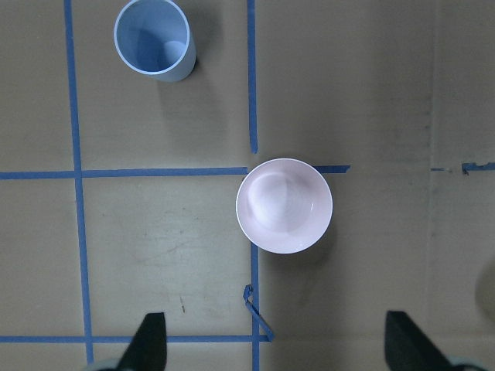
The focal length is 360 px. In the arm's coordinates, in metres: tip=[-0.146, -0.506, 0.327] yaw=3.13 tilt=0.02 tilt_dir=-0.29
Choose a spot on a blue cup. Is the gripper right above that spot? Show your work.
Blue cup: pixel (153, 40)
Going straight down, the gripper lands at: (264, 205)
Error right in the image ≈ -0.137 m
Error up in the image ≈ 0.211 m
Image right, in the arm's axes = (cos(yaw), sin(yaw)) = (cos(3.13), sin(3.13)) = (-1.000, 0.012)
Image up, in the arm's axes = (-sin(yaw), cos(yaw)) = (-0.012, -1.000)
Move = error right × image right + error up × image up = -0.137 × (-1.000, 0.012) + 0.211 × (-0.012, -1.000) = (0.134, -0.213) m
New position = tip + move = (-0.146, -0.506) + (0.134, -0.213) = (-0.012, -0.719) m
Length of the move = √(0.134² + (-0.213)²) = 0.252 m
Lined up (within 0.02 m)? 0.252 ≥ 0.02, so no
